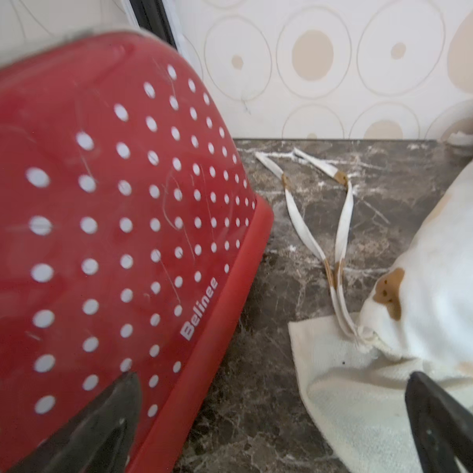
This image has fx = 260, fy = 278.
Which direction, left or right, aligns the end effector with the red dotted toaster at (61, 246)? left
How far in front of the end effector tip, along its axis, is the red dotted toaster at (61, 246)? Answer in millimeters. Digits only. 31
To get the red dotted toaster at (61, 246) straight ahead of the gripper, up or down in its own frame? up
